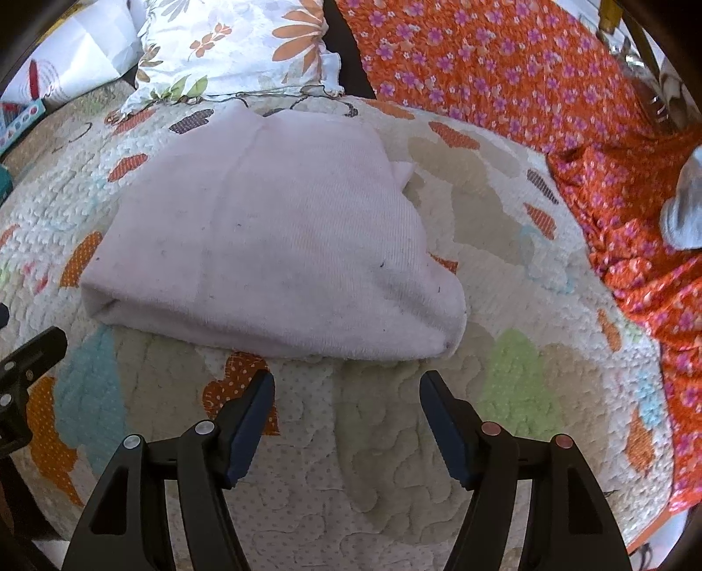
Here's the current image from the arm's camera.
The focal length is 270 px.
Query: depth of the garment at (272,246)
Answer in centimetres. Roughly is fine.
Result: 12 cm
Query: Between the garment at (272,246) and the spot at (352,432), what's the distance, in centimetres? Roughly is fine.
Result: 10 cm
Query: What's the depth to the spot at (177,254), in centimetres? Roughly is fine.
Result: 11 cm
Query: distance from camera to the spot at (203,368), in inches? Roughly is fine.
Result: 5 in
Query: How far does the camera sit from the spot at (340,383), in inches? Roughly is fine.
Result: 6 in
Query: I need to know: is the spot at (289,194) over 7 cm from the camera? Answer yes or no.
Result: yes
